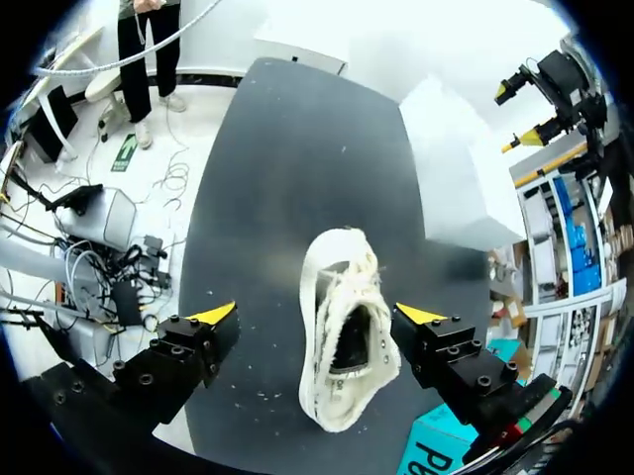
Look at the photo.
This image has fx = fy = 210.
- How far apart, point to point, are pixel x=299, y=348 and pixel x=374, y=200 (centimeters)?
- 25.4 centimeters
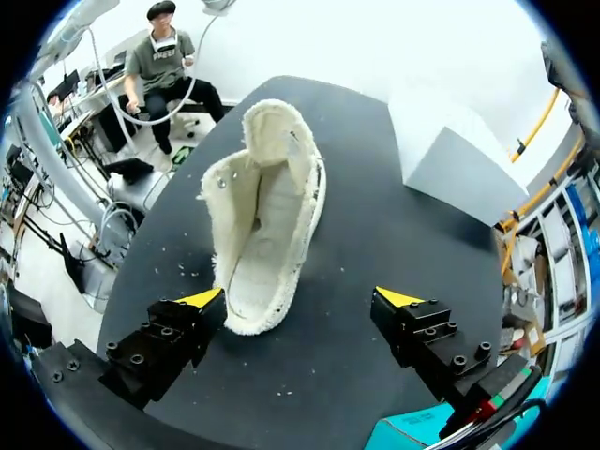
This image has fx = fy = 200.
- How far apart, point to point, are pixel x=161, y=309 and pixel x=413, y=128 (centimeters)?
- 43.7 centimeters
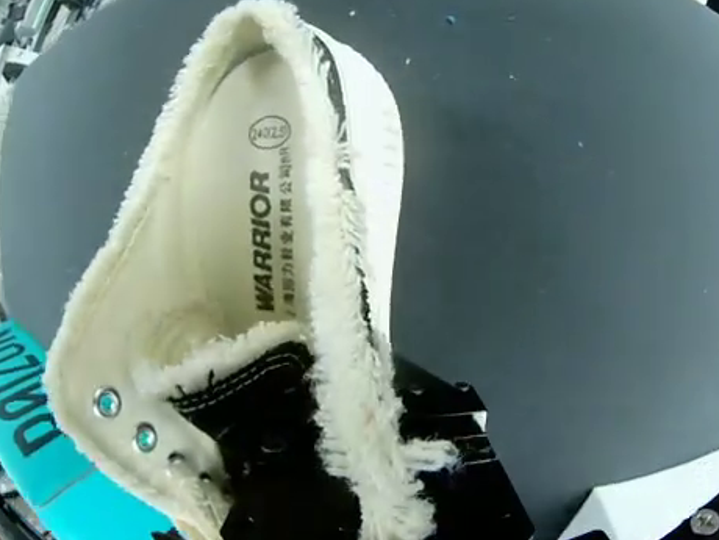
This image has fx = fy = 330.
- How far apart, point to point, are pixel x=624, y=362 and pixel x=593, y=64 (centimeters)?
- 16.8 centimeters
